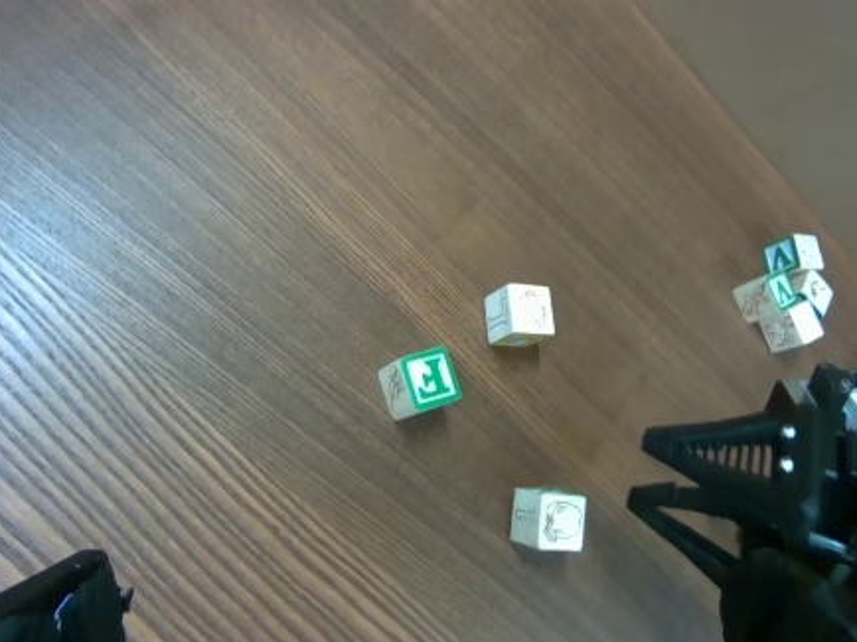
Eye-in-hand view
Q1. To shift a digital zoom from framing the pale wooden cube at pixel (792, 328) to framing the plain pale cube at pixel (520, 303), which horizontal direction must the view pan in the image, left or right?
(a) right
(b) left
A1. b

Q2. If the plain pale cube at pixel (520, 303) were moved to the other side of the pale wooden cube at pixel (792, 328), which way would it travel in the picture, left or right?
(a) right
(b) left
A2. a

